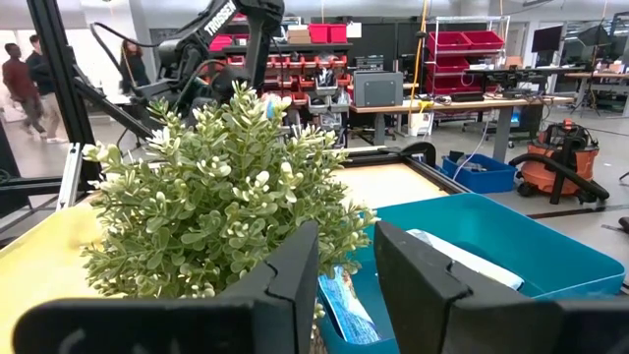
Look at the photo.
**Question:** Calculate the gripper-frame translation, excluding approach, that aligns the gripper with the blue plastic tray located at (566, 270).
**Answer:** right: 23.4 centimetres; down: 13.7 centimetres

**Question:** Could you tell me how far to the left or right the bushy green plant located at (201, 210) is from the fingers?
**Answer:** left: 7.1 centimetres

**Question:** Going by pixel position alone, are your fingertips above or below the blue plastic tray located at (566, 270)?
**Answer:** above

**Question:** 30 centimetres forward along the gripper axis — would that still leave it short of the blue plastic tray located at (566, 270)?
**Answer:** no

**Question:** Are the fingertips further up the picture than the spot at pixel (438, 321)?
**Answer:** yes

